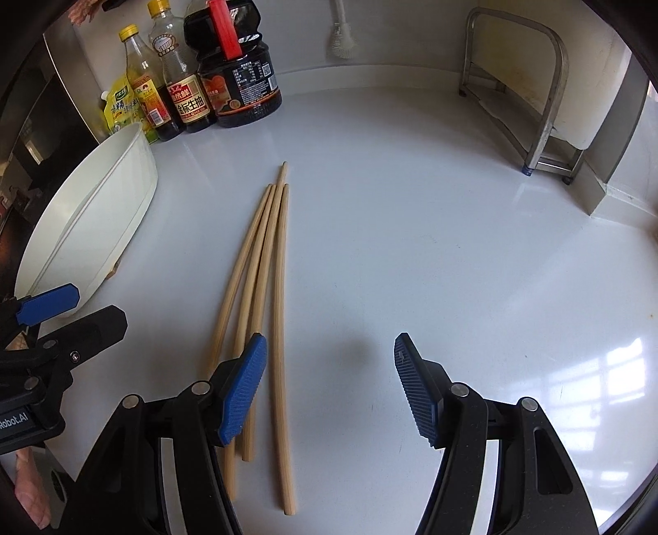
Looking through the camera, point [130, 277] is about 187 mm away.
The depth at point [324, 410] is 124 mm.
Along the optical axis, point [445, 142] is offset behind point [360, 431] by 102 mm.
In this image, the depth of point [211, 184] is roughly 227 mm.
Measured in 3D, the distance from point [324, 410] to point [154, 305] is 154 mm.
The camera is separated from point [154, 305] by 168 mm.
Going straight from point [376, 165] to point [211, 184] covers 165 mm.
The actual distance between point [360, 431] and point [445, 142] is close to 270 mm.
